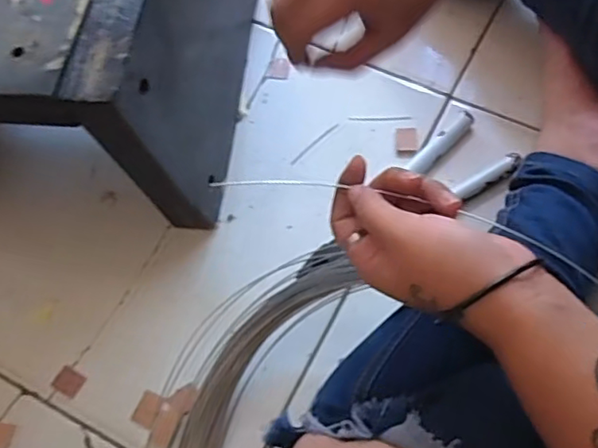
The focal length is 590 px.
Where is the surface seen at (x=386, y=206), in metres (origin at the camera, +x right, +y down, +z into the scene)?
(0.045, -0.009, 0.297)

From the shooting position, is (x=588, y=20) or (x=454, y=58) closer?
(x=588, y=20)

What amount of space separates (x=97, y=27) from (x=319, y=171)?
238 mm

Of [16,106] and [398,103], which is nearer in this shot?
[16,106]

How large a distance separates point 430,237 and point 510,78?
358 millimetres

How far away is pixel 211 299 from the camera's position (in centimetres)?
52.4

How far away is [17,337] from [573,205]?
0.470 metres

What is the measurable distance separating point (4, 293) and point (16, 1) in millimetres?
267

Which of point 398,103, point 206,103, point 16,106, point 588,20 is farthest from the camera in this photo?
point 398,103

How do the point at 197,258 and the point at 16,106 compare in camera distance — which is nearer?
the point at 16,106

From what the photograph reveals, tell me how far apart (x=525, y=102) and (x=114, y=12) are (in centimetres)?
37.2

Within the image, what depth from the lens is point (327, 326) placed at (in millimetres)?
503

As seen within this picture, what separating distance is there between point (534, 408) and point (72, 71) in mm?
320

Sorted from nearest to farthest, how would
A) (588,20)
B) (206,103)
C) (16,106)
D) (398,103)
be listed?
1. (16,106)
2. (588,20)
3. (206,103)
4. (398,103)

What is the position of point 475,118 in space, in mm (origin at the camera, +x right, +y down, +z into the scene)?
(169, -101, 540)

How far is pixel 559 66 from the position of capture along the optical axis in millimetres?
511

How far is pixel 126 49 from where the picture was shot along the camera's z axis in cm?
37.6

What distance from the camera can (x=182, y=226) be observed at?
549 mm

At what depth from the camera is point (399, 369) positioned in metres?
0.351

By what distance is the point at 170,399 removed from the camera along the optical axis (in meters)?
0.499

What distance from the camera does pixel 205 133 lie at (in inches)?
20.07

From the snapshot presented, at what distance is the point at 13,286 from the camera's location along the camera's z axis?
0.561m

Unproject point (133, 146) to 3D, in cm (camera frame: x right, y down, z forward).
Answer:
(-10.5, -5.2, 40.3)
